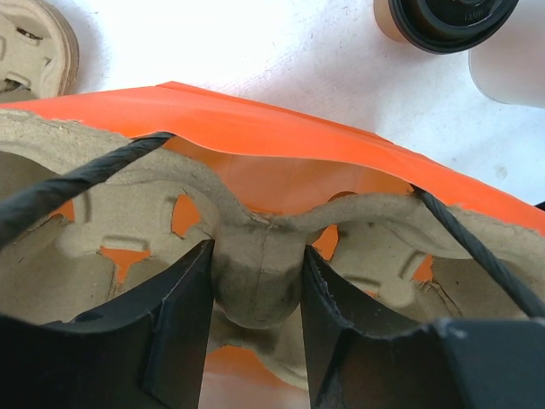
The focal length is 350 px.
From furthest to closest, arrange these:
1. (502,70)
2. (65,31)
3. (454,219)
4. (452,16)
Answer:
(502,70), (65,31), (452,16), (454,219)

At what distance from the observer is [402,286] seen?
0.559ft

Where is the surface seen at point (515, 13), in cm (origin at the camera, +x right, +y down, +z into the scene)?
(19.3, -15.1, 28.1)

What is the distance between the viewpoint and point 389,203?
0.11 metres

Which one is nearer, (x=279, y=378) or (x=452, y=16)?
(x=279, y=378)

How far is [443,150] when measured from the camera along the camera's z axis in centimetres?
36.8

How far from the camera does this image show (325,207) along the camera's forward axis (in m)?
0.11

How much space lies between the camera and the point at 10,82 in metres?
0.31

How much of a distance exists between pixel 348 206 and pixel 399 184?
0.055ft

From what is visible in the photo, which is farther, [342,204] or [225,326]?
[225,326]

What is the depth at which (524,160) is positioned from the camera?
0.38 meters

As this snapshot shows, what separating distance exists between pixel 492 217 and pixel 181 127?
3.79 inches

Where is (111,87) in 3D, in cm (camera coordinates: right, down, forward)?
(-15.4, -11.2, 33.5)

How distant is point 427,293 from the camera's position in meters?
0.17

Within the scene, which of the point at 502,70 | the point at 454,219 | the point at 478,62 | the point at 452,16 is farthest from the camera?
the point at 478,62

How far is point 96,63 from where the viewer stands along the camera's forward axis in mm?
327

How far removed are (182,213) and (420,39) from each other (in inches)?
8.05

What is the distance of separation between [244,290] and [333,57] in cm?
27.5

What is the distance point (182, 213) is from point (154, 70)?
23.4 cm

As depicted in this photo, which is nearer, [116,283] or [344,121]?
[116,283]

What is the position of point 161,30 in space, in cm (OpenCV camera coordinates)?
(-10.1, -15.7, 31.9)

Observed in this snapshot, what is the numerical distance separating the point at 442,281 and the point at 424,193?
0.237 feet

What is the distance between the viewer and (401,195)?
0.350ft
